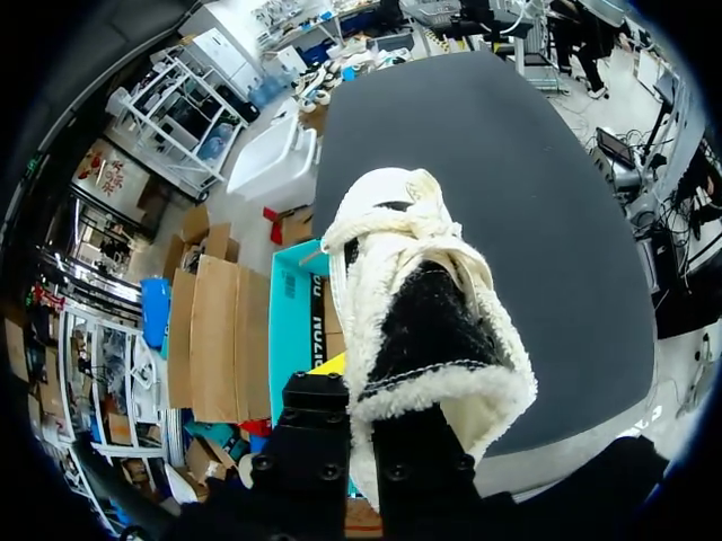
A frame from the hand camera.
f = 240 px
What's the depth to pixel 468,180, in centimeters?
41.8 centimeters

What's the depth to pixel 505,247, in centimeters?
35.0 centimeters

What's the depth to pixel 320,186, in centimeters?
57.7 centimeters

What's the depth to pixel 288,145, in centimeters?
80.3 centimeters

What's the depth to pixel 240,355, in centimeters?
57.3 centimeters

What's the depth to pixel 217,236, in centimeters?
153.4 centimeters

